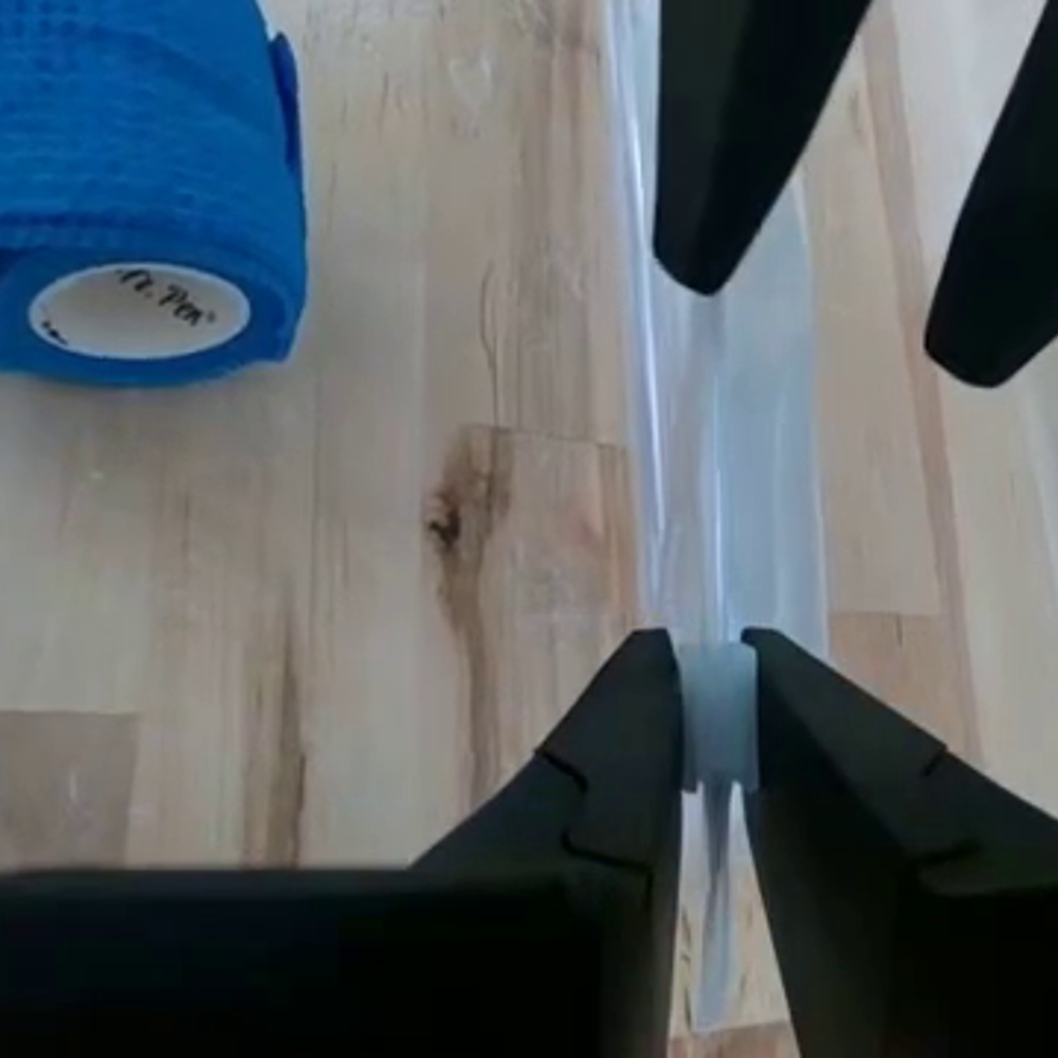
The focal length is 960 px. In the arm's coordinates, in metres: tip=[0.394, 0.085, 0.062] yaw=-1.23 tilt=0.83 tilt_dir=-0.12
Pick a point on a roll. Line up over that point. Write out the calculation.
Roll: pixel (86, 192)
Where the gripper would land: (497, 760)
Offset right in the picture ≈ -0.075 m
Offset up in the picture ≈ 0.057 m
Picture right, in the arm's axes = (cos(yaw), sin(yaw)) = (cos(-1.23), sin(-1.23)) = (0.334, -0.942)
Picture up, in the arm's axes = (-sin(yaw), cos(yaw)) = (0.942, 0.334)
Move = offset right × picture right + offset up × picture up = -0.075 × (0.334, -0.942) + 0.057 × (0.942, 0.334) = (0.029, 0.090) m
Target = tip + move = (0.394, 0.085) + (0.029, 0.090) = (0.423, 0.175) m
Distance to move = √(0.029² + 0.090²) = 0.095 m
Lined up already (within 0.02 m)? 0.095 ≥ 0.02, so no
